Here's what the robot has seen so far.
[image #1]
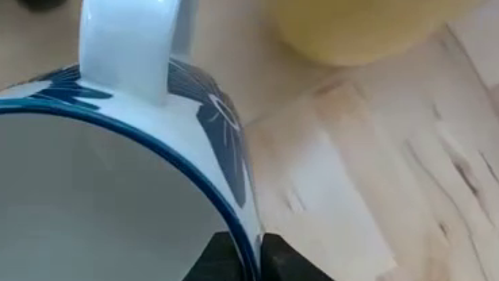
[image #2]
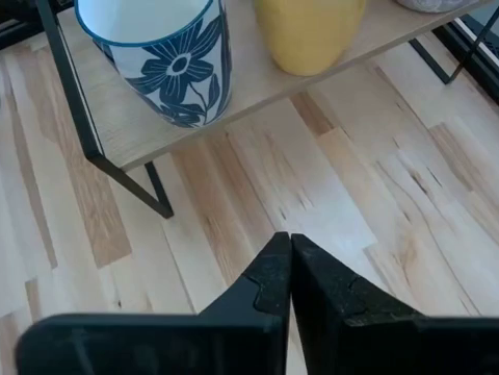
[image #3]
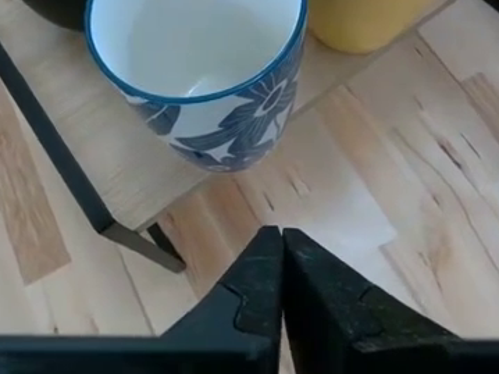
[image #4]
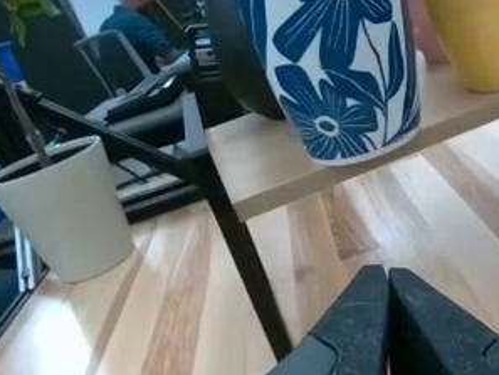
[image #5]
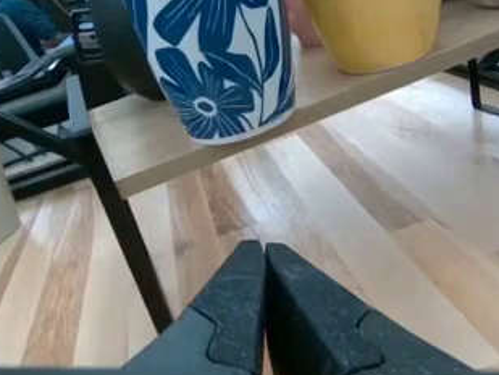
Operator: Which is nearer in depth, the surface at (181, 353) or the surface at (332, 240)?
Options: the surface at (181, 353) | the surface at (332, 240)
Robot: the surface at (181, 353)
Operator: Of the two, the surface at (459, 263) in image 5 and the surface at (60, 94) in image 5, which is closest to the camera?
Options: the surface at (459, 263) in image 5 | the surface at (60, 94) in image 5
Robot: the surface at (459, 263) in image 5
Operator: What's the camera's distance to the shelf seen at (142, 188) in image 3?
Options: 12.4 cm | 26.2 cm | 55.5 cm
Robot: 26.2 cm
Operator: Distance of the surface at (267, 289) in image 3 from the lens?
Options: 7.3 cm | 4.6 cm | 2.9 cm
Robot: 7.3 cm
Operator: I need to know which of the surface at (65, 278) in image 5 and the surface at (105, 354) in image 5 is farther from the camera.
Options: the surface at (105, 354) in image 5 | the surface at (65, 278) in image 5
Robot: the surface at (65, 278) in image 5
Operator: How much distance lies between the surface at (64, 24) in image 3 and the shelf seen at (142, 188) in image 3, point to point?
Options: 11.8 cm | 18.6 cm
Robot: 11.8 cm
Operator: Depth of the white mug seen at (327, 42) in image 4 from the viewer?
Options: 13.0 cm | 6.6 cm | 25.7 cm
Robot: 25.7 cm
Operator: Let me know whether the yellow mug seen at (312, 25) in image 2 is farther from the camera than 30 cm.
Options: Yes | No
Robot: No
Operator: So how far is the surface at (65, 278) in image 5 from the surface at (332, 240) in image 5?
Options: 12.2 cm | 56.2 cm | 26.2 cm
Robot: 26.2 cm
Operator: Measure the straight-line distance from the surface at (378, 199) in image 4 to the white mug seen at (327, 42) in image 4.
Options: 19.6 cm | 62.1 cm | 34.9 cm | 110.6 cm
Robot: 34.9 cm
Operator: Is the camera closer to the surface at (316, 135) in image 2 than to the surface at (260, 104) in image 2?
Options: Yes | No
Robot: No
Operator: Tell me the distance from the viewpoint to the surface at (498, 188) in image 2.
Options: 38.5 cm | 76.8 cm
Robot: 38.5 cm
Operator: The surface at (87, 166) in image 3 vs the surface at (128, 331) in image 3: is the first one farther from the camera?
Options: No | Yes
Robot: No
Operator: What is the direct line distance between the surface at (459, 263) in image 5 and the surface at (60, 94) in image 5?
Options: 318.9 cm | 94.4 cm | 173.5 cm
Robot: 94.4 cm
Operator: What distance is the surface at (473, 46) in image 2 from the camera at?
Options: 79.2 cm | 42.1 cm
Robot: 42.1 cm
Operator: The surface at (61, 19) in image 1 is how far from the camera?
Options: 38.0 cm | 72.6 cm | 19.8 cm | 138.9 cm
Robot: 38.0 cm
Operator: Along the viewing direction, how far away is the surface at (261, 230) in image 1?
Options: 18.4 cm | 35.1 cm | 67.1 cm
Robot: 35.1 cm
